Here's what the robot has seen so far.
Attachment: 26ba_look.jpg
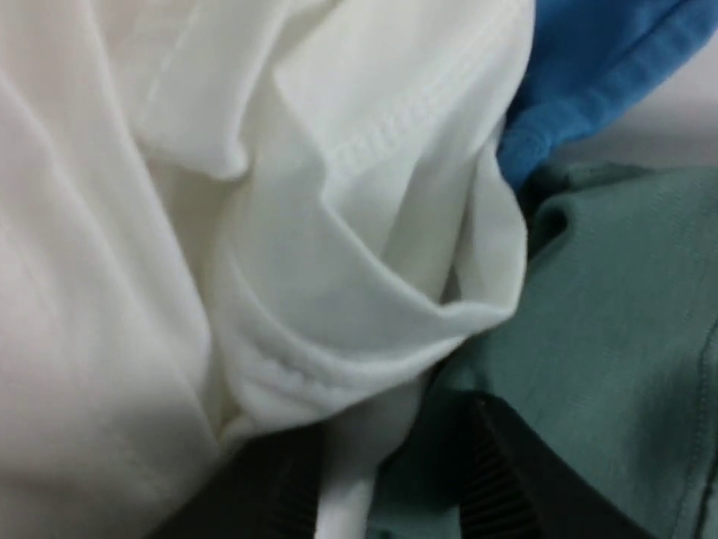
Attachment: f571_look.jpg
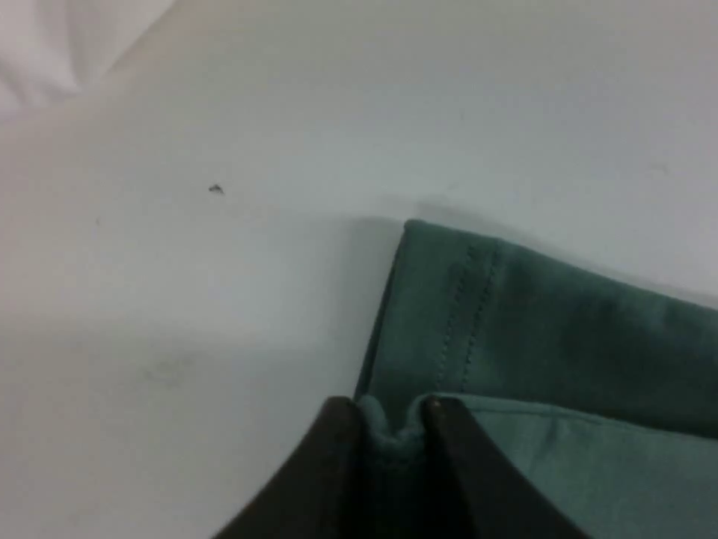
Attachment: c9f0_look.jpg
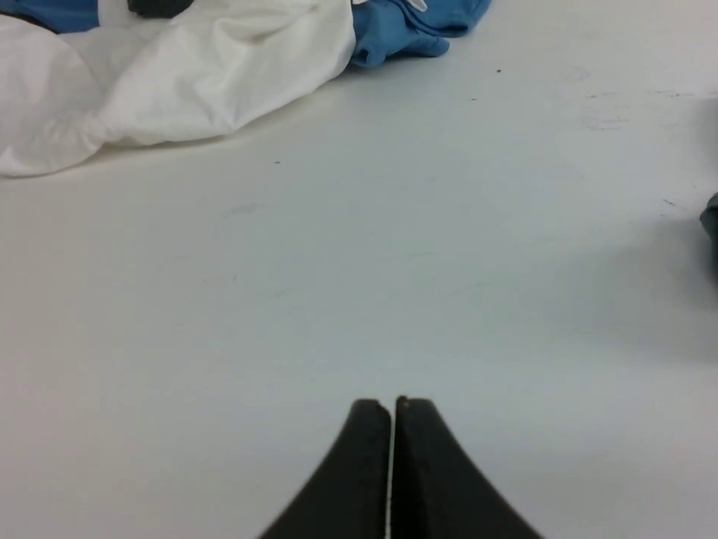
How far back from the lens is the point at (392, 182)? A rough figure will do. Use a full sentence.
Looking through the camera, the point at (392, 182) is about 38 centimeters away.
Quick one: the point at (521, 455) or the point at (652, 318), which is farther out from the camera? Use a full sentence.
Between the point at (652, 318) and the point at (521, 455), the more distant from the lens is the point at (652, 318).
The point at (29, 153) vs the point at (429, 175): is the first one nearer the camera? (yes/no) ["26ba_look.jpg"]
Yes.
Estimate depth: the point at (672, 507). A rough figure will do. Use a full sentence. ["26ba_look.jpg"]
Along the camera's viewing axis, the point at (672, 507) is 12 centimeters out.
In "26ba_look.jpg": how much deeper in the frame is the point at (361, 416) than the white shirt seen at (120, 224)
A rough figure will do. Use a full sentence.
The extra depth of the point at (361, 416) over the white shirt seen at (120, 224) is 2 centimeters.
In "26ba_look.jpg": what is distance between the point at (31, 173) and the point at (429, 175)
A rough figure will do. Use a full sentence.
From the point at (31, 173) to the point at (429, 175) it is 6 centimeters.
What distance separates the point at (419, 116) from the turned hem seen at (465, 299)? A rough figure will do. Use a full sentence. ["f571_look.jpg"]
The segment joining the point at (419, 116) and the turned hem seen at (465, 299) has a length of 5 centimeters.
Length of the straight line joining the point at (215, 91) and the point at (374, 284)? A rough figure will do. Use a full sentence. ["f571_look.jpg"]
The vector from the point at (215, 91) to the point at (374, 284) has a length of 6 centimeters.
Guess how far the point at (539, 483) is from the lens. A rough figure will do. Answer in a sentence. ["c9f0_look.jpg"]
The distance from the camera to the point at (539, 483) comes out to 24 centimeters.
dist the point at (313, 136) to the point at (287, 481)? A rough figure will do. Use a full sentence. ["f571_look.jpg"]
The point at (313, 136) and the point at (287, 481) sit about 10 centimeters from each other.
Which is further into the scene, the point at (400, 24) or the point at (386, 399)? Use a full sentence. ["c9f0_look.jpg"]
Comparing the point at (400, 24) with the point at (386, 399), the object at greater depth is the point at (400, 24).
